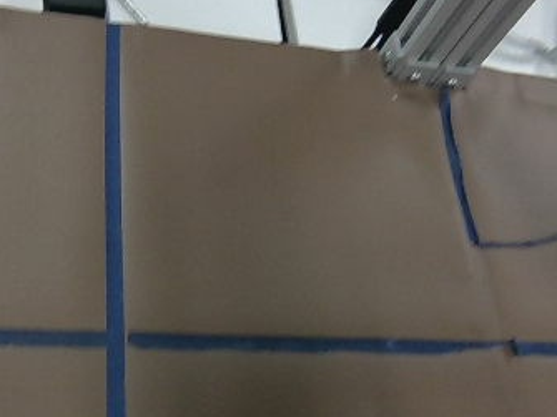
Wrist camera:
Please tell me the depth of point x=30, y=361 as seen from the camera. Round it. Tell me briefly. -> Estimated at 39 centimeters.
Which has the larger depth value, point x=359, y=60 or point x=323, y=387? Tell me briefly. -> Looks like point x=359, y=60.
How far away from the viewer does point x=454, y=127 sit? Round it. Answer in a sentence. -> It's roughly 56 centimeters from the lens.
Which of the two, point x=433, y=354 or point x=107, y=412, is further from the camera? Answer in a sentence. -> That's point x=433, y=354.
